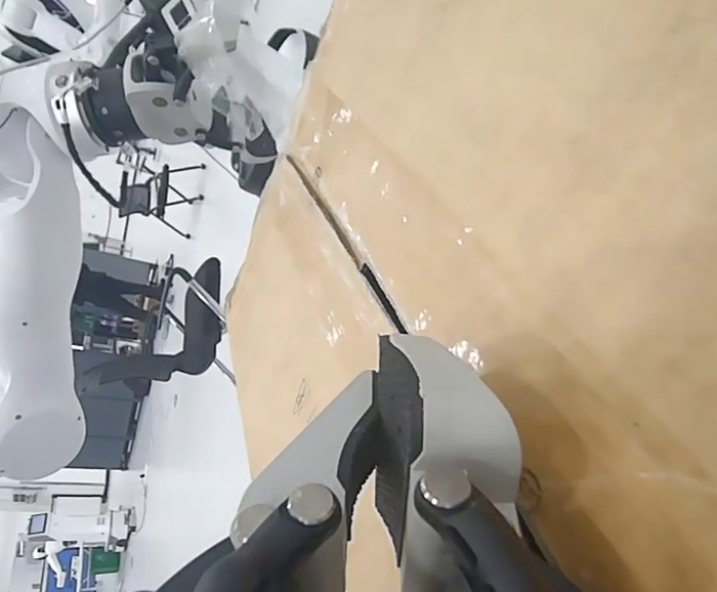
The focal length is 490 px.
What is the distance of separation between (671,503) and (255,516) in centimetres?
8.1

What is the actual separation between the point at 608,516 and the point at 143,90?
0.43 metres

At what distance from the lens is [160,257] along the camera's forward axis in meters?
5.68

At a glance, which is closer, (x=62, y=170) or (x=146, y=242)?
(x=62, y=170)

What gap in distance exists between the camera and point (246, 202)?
11.165ft

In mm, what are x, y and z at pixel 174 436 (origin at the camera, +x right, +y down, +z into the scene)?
(-1554, 1162, 3992)

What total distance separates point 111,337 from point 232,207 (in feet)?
8.66

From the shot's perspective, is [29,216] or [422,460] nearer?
[422,460]

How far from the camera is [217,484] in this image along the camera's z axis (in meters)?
2.85

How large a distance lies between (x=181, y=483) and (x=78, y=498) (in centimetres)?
289.0

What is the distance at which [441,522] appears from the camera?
0.244 ft

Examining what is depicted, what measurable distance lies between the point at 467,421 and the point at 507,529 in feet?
0.08

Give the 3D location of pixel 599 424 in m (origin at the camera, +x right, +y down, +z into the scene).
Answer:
(0.054, 0.029, 0.106)

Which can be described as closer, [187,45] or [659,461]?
[659,461]

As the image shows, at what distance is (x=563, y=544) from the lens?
0.341 feet

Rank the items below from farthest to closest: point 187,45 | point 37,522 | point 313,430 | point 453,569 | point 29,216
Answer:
point 37,522 > point 29,216 > point 187,45 > point 313,430 > point 453,569

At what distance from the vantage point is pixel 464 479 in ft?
0.26

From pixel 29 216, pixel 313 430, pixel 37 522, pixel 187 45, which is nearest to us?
pixel 313 430

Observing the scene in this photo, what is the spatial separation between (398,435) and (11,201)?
490mm

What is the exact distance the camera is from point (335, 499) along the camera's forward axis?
81mm

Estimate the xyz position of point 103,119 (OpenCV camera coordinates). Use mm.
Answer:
(-208, -142, 426)

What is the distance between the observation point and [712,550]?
3.11 inches

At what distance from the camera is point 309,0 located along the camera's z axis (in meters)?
2.94
